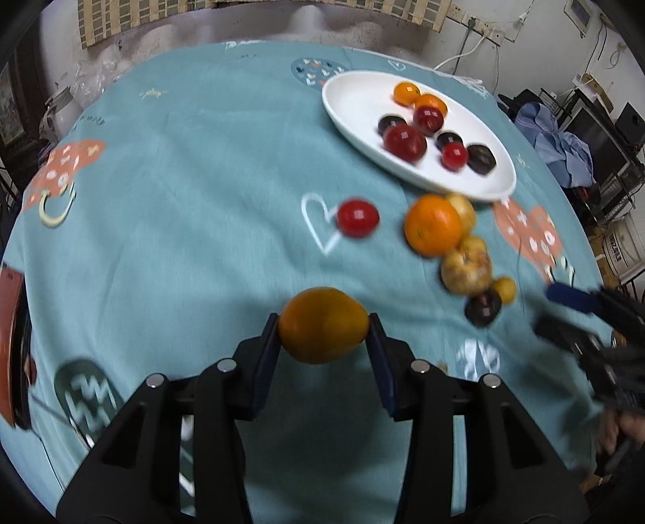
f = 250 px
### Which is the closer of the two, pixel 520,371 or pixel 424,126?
Pixel 520,371.

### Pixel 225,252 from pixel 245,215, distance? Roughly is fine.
3 centimeters.

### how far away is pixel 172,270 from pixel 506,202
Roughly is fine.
35 centimeters.

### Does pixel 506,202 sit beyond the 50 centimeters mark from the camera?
No.

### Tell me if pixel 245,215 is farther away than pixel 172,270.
Yes.

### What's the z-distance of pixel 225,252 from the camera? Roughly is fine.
16 centimeters.

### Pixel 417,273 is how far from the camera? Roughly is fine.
18 centimeters.

